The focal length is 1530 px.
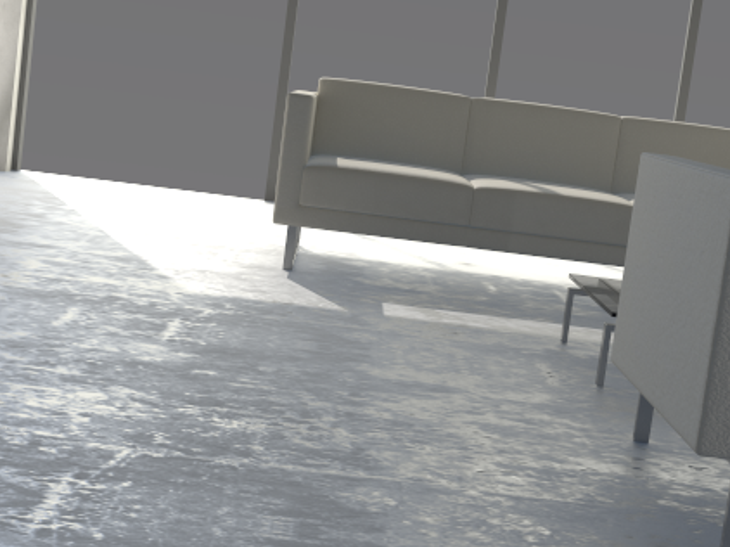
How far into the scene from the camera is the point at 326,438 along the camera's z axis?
286 centimetres

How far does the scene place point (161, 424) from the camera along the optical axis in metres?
2.81

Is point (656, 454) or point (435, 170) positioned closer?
point (656, 454)

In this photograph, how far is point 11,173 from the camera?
292 inches

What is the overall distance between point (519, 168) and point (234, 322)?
2.01 metres

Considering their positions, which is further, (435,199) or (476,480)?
(435,199)

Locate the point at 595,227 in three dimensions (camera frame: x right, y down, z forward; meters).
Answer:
(0.78, -0.15, 5.14)

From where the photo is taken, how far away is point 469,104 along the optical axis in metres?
5.70

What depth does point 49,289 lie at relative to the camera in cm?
415

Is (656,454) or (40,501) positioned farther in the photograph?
(656,454)

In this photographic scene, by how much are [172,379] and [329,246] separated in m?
2.86

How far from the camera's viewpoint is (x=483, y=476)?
2.72 meters

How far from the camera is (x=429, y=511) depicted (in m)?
2.46

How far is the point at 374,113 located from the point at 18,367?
2766 millimetres

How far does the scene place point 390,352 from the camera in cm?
386

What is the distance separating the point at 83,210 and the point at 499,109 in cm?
175

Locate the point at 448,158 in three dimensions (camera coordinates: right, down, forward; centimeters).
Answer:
(31, -43, 571)

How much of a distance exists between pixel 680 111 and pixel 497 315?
328cm

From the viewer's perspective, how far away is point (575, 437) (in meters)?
3.14

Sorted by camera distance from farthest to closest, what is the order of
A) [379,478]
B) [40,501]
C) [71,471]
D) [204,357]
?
[204,357], [379,478], [71,471], [40,501]

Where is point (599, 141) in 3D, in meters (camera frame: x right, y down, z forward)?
(0.88, -0.49, 5.71)

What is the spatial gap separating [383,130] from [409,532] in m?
3.49

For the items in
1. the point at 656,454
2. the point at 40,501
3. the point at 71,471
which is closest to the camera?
the point at 40,501
